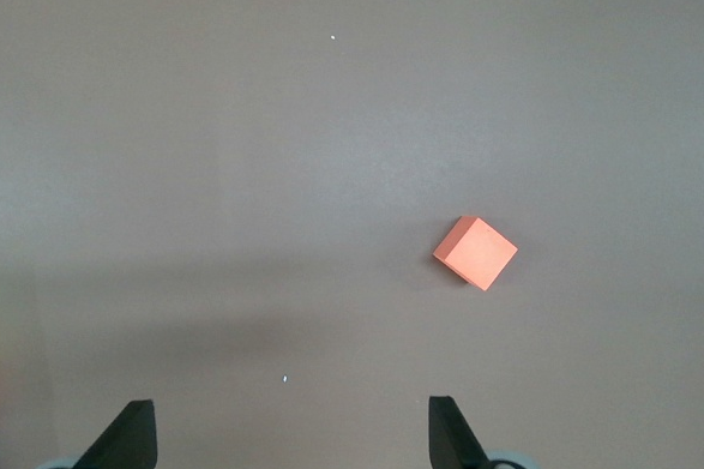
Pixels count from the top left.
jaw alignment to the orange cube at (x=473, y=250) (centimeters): right by 18.2, up by 0.4
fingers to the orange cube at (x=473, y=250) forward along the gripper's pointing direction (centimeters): 35.7
